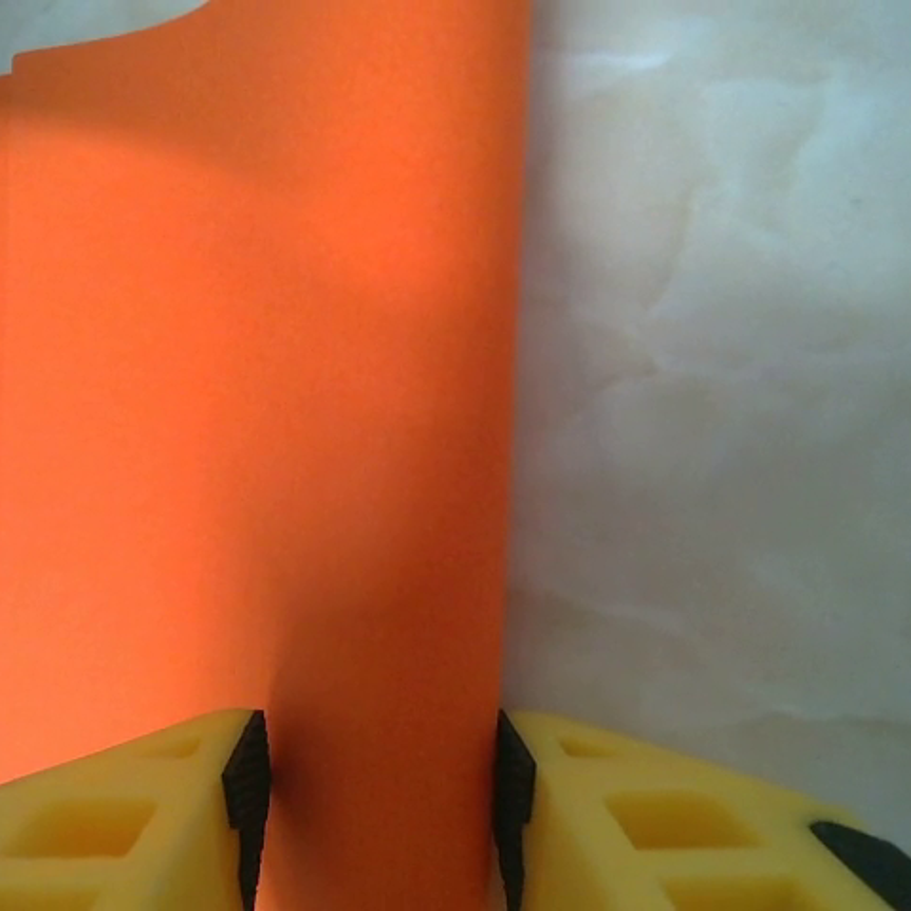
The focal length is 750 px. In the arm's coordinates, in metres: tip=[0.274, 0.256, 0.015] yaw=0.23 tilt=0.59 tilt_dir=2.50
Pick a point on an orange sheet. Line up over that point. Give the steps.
Orange sheet: pixel (249, 204)
Spot straight below the gripper: (383, 745)
Gap right in the picture ≈ -0.017 m
Gap up in the picture ≈ 0.070 m
Picture right, in the arm's axes = (cos(yaw), sin(yaw)) = (cos(0.23), sin(0.23)) = (0.974, 0.228)
Picture up, in the arm's axes = (-sin(yaw), cos(yaw)) = (-0.228, 0.974)
Move = gap right * picture right + gap up * picture up = -0.017 * (0.974, 0.228) + 0.070 * (-0.228, 0.974) = (-0.033, 0.064) m
Target = tip + move = (0.274, 0.256) + (-0.033, 0.064) = (0.241, 0.320) m
Length of the move = sqrt((-0.033)^2 + 0.064^2) = 0.072 m
Lined up already (within 0.02 m)? 0.072 >= 0.02, so no
